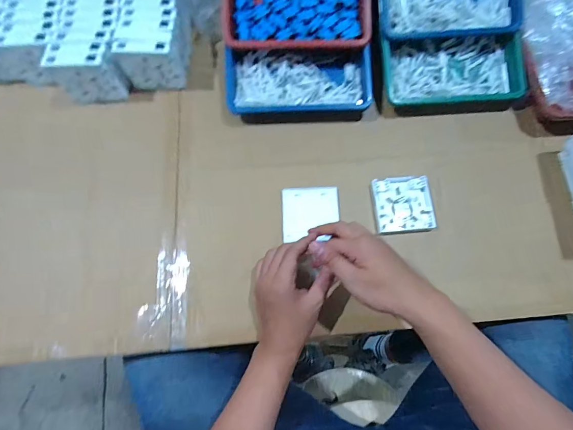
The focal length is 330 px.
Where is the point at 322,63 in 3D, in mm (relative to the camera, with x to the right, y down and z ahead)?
(64, -264, 576)

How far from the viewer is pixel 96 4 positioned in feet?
1.806

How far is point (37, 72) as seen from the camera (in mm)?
581

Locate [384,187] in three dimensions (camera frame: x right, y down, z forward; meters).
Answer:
(0.157, -0.043, 0.515)

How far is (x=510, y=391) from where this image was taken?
0.310 metres

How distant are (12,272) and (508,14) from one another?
89.4 cm

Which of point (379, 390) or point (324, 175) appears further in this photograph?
point (379, 390)

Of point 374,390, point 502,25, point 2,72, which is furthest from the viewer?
point 374,390

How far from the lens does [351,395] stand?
30.95 inches

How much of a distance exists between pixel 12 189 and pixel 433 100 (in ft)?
2.330

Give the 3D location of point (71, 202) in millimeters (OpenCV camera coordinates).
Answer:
(-358, -22, 587)

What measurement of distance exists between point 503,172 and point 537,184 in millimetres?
55

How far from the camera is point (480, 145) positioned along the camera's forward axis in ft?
1.761

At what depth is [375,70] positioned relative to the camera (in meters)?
0.552

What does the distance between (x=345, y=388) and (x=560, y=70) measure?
77.9 centimetres

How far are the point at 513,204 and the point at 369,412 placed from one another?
15.87 inches

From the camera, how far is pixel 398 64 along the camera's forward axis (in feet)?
1.834

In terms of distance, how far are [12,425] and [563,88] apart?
1695 millimetres

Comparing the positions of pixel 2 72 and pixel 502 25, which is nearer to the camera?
pixel 502 25

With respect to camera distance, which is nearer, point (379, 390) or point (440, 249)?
point (440, 249)

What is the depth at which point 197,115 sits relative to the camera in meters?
0.582

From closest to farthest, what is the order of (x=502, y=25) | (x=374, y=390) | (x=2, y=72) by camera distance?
(x=502, y=25) < (x=2, y=72) < (x=374, y=390)

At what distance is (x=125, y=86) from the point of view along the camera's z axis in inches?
22.98
